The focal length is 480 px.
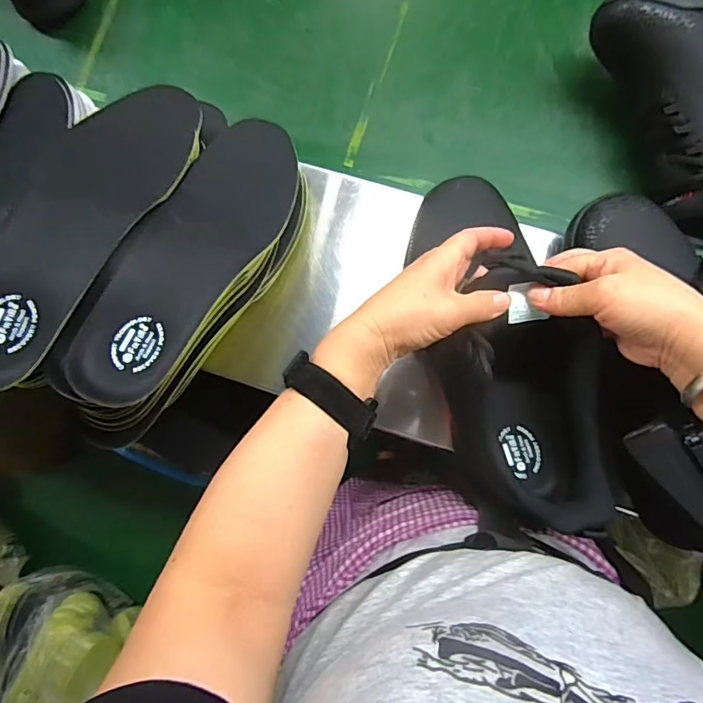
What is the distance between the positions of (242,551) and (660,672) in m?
0.207

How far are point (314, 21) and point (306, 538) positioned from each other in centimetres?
54.6

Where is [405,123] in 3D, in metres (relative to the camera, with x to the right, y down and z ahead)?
(0.059, -0.248, 0.523)

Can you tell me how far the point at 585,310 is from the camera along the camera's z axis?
0.306 metres

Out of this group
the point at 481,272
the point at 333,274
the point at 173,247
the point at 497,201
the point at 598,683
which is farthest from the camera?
the point at 333,274

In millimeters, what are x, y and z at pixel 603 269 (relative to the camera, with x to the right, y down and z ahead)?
(165, -54, 315)

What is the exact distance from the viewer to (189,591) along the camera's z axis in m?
0.249

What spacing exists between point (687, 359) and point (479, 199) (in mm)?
235

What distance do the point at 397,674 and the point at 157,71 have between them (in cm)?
62.7

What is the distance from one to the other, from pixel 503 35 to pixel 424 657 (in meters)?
0.581

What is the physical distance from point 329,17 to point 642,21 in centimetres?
31.7

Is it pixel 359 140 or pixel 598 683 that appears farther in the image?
pixel 359 140

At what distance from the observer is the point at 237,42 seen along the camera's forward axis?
0.552 meters

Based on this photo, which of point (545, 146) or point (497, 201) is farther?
point (545, 146)

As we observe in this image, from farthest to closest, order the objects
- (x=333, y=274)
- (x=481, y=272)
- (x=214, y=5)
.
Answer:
(x=214, y=5) > (x=333, y=274) > (x=481, y=272)

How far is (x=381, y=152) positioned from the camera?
1.716 ft

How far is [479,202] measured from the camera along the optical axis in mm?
444

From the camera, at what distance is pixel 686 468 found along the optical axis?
0.936 ft

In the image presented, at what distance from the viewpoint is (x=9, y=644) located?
1.032m

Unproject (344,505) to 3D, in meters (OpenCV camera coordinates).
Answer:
(-0.008, 0.175, 0.544)

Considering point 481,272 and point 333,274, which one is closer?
point 481,272

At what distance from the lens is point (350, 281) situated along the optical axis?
0.489m

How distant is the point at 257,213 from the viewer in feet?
1.348
